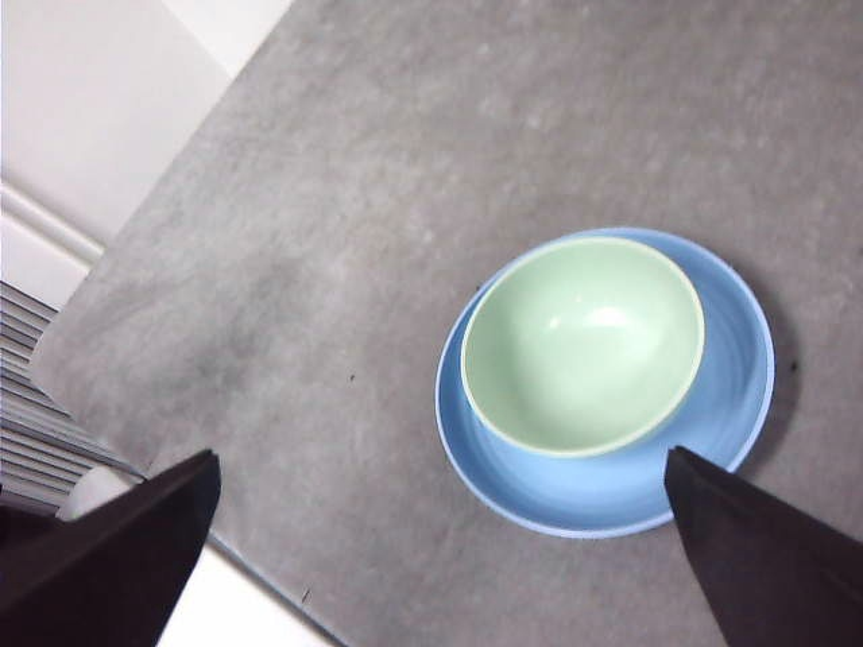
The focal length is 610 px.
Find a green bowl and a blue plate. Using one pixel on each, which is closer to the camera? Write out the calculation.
Green bowl: at (583, 349), depth ≈ 39.7 cm
Blue plate: at (610, 495), depth ≈ 33.9 cm
Depths: 33.9 < 39.7
Closer: blue plate
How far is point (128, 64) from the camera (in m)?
1.270
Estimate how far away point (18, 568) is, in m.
0.079
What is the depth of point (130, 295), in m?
0.689
